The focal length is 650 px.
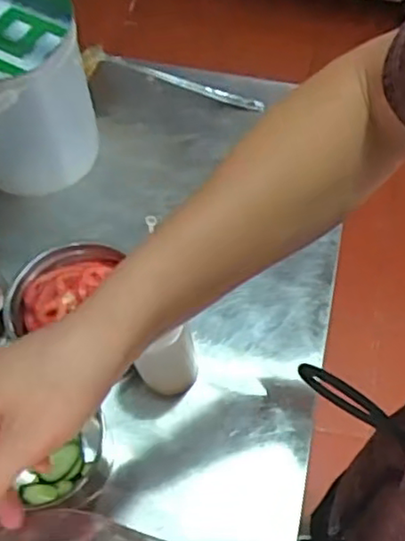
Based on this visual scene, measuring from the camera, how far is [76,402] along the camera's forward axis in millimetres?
377

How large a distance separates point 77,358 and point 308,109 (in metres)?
0.209

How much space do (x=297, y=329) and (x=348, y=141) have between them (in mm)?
384

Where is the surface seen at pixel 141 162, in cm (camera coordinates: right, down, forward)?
(-7.8, -14.3, 91.2)

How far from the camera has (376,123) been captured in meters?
0.426

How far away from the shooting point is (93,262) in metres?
0.783

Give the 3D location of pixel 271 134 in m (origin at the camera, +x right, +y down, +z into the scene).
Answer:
(0.045, -0.085, 0.423)

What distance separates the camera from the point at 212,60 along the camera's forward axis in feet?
6.736

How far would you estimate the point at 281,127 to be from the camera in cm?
42.2

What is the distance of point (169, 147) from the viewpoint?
0.924 meters

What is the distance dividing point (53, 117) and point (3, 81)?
0.342 feet

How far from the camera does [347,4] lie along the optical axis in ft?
6.181

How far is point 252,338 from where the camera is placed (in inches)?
30.37

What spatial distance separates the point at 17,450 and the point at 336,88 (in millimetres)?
290

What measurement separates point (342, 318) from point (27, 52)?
0.450 metres

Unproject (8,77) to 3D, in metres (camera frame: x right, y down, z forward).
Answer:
(-0.191, -0.190, 0.702)

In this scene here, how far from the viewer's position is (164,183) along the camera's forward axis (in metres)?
0.890

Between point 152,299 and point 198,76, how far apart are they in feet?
2.053
